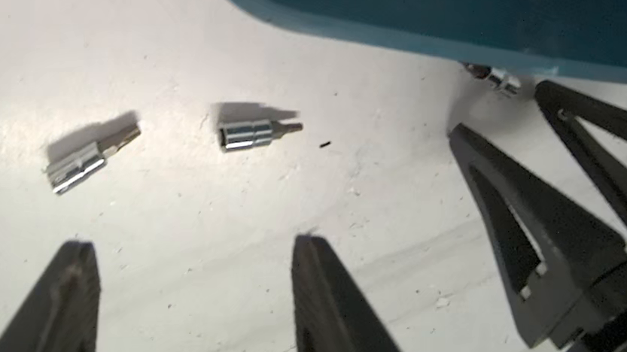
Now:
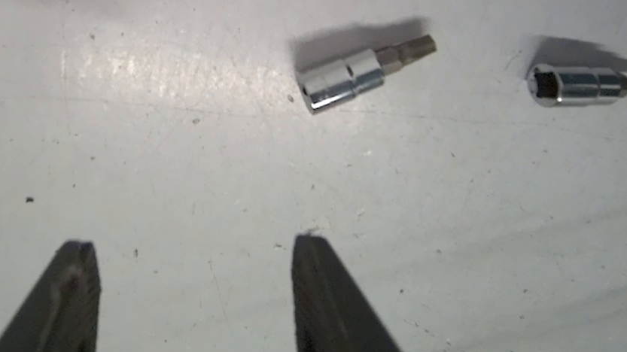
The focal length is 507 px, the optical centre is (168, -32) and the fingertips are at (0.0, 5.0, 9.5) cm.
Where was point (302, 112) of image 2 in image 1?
[55, 181]
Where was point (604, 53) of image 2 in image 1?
[267, 108]
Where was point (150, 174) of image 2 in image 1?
out of view
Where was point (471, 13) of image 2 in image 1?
[164, 94]
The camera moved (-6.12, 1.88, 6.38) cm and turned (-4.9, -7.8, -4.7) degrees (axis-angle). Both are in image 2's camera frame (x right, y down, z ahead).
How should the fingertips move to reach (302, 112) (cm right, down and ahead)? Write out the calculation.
Match in image 1: (55, 181)
Lens distortion: small
Corrected for the turn = (55, 181) rotated by (4.9, 7.8, 4.7) degrees = (114, 121)
Shift in x = 114 − 302 = -188 px
Pixels from centre = 114 − 168 = -54 px
Depth = (focal length × move right − pixels from centre × move ahead) ÷ shift = (507 × (-6.12) − (-54) × 6.38) ÷ (-188) = (-3102.84 − (-344.52)) ÷ (-188) = -2758.32 ÷ (-188) = 14.7 cm
Right of the camera ≈ 3.9 cm
Down from the camera ≈ 3.9 cm
Offset = (right, down, depth) − fingertips = (3.9, 3.9, 14.7) − (0.0, 5.0, 9.5) = (3.9, -1.1, 5.2) cm
Between the fingers? no
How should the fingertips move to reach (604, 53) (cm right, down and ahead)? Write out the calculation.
Match in image 1: (267, 108)
Lens distortion: small
Corrected for the turn = (267, 108) rotated by (4.9, 7.8, 4.7) degrees = (328, 77)
Shift in x = 328 − 604 = -276 px
Pixels from centre = 328 − 168 = 160 px
Depth = (focal length × move right − pixels from centre × move ahead) ÷ shift = (507 × (-6.12) − 160 × 6.38) ÷ (-276) = (-3102.84 − 1020.8) ÷ (-276) = -4123.64 ÷ (-276) = 14.9 cm
Right of the camera ≈ 12.8 cm
Down from the camera ≈ 2.3 cm
Offset = (right, down, depth) − fingertips = (12.8, 2.3, 14.9) − (0.0, 5.0, 9.5) = (12.8, -2.7, 5.4) cm
Between the fingers? no
